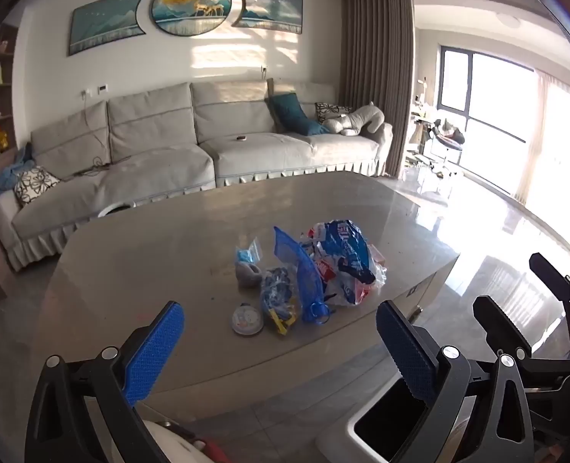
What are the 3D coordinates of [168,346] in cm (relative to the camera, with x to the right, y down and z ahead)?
(-5.3, 5.2, 8.8)

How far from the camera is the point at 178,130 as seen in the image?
164.0 cm

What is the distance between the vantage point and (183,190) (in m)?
1.32

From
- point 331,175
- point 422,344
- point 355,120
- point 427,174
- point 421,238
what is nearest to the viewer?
point 422,344

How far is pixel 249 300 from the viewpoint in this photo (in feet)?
1.40

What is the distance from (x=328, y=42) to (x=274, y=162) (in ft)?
6.52

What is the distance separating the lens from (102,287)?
408mm

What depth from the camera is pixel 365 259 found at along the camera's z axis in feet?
1.41

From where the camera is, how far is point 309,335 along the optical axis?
367mm

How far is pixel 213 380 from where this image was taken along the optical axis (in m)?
0.29

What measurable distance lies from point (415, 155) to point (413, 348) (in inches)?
151.95

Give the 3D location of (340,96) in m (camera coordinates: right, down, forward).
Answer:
(0.699, -1.670, 2.517)

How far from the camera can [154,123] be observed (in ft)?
5.02

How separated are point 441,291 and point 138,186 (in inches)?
69.70

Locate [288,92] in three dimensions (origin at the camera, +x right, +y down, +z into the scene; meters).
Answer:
(0.039, -1.349, 2.002)

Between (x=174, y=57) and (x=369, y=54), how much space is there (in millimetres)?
2004

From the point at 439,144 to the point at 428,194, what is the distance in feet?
5.43

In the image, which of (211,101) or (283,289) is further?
(211,101)

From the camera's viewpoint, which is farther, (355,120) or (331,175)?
(355,120)

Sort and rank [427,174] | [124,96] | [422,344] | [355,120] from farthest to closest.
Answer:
1. [427,174]
2. [355,120]
3. [124,96]
4. [422,344]

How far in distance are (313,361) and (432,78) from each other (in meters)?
4.37

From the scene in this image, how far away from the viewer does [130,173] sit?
1147 millimetres
